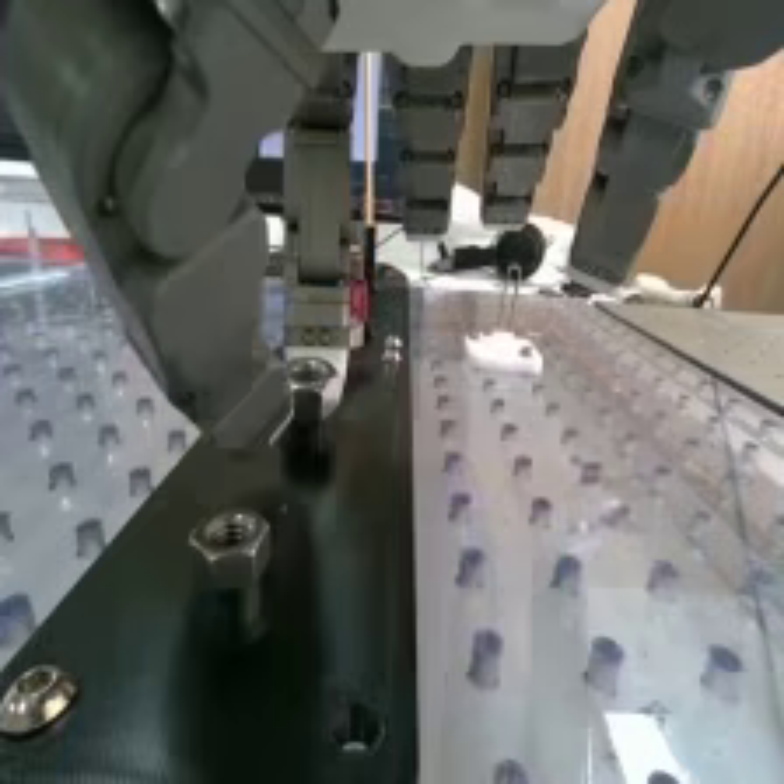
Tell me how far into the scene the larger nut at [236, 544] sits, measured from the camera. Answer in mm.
Maybe 85 millimeters.
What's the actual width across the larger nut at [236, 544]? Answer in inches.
I'd estimate 0.5 inches.
